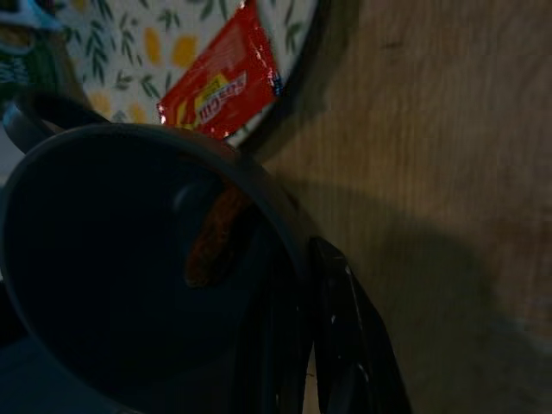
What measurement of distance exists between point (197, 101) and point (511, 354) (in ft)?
0.552

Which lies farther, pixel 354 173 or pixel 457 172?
pixel 354 173

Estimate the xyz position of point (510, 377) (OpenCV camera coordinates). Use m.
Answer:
(0.087, 0.063, 0.125)

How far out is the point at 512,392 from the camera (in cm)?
12.6

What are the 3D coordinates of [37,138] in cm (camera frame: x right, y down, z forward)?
(-6.7, -2.0, 9.6)

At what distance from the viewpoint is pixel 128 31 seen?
190mm

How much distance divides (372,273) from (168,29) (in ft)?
0.499

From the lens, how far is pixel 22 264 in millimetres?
106

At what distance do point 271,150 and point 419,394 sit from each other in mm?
125

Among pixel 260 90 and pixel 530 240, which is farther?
pixel 260 90

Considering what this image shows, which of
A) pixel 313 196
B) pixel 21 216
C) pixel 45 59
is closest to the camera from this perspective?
pixel 21 216

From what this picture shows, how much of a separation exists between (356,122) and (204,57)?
7.9 cm

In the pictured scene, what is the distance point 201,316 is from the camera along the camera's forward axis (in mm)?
158

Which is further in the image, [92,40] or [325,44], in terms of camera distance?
[92,40]

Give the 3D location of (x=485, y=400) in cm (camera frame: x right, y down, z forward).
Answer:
(8.2, 7.6, 13.2)

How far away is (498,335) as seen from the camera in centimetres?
12.3

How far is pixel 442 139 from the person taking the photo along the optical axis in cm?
11.5

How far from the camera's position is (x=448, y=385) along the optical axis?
0.139m

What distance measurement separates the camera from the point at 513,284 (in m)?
0.115

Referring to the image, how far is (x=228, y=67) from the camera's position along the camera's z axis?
0.150m

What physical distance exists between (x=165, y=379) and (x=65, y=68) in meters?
0.231

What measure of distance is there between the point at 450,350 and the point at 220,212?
0.354 ft

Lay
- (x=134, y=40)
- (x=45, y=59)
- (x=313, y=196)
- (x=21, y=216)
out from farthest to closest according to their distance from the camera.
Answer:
(x=45, y=59)
(x=134, y=40)
(x=313, y=196)
(x=21, y=216)
